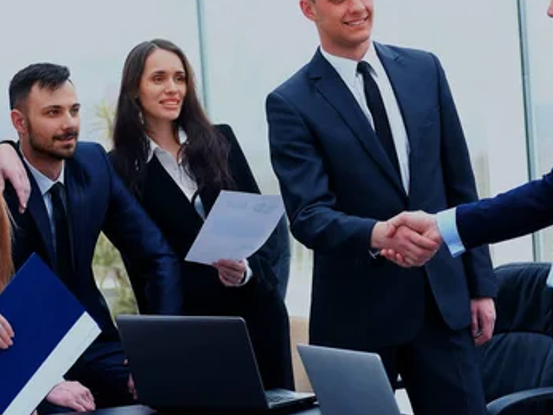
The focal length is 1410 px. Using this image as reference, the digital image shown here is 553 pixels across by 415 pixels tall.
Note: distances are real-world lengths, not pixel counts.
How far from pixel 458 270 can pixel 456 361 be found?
0.80 ft

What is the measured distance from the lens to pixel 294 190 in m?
3.56

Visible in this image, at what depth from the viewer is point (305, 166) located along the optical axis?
140 inches

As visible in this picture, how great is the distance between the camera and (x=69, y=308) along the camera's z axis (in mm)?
2849

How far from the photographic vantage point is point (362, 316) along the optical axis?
344 cm

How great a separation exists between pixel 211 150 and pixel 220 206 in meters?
0.73

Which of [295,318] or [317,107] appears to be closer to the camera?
[317,107]

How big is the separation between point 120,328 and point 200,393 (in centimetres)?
28

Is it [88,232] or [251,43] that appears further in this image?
[251,43]

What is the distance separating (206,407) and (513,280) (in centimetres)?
139

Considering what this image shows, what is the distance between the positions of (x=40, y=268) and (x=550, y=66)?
5.04 meters

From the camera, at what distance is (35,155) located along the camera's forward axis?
4.11m

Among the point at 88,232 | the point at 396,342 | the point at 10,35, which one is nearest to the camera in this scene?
the point at 396,342

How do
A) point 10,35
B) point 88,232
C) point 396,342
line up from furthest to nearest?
point 10,35
point 88,232
point 396,342

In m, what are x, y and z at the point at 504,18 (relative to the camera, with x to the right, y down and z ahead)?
(1.23, -1.02, 7.56)

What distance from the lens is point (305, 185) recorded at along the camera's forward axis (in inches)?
139

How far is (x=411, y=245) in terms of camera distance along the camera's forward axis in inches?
130

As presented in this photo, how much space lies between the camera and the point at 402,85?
3609mm

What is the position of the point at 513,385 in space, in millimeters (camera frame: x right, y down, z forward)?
(721, 540, 4268)

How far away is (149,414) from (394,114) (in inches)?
38.2

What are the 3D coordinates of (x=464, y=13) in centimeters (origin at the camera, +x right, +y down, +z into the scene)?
(104, -107, 774)

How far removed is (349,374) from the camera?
8.31ft

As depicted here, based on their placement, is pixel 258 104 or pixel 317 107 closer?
pixel 317 107
